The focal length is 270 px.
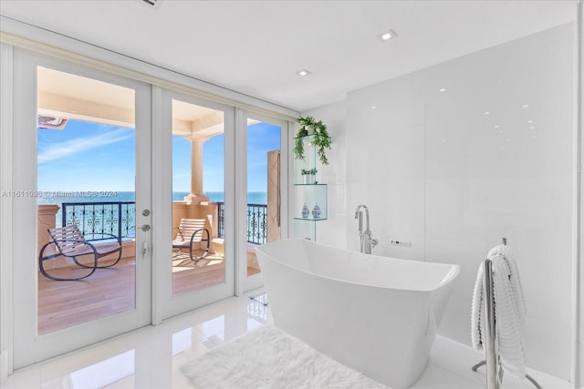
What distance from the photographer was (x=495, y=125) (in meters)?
2.19

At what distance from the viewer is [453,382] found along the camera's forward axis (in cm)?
189

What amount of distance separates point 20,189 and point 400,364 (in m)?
2.92

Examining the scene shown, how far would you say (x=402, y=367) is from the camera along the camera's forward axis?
1.75 m

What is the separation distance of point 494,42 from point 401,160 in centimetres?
115

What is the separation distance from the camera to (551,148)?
195 cm

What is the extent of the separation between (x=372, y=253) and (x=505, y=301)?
5.71ft

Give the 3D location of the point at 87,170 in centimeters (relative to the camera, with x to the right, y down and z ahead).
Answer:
(-177, -20, 237)

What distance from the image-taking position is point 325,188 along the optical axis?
12.2ft

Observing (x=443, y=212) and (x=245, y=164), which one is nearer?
(x=443, y=212)

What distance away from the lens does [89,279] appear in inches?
93.8

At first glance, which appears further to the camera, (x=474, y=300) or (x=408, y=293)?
(x=408, y=293)

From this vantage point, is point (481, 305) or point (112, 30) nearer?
point (481, 305)

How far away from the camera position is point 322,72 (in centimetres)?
269

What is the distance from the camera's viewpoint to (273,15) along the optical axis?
1.83m

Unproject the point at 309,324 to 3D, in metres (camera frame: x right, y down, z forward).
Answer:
(0.14, 1.01, 2.13)

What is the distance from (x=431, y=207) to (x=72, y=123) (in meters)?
3.22

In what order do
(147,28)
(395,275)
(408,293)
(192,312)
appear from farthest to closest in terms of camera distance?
(192,312), (395,275), (147,28), (408,293)

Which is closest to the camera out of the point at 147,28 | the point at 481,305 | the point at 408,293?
the point at 481,305

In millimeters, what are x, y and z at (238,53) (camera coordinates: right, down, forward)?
(-455, -1205, 2334)

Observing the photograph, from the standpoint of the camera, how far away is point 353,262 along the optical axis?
8.82 feet

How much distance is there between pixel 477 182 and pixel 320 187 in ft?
6.09

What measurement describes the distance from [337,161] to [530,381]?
8.64 ft
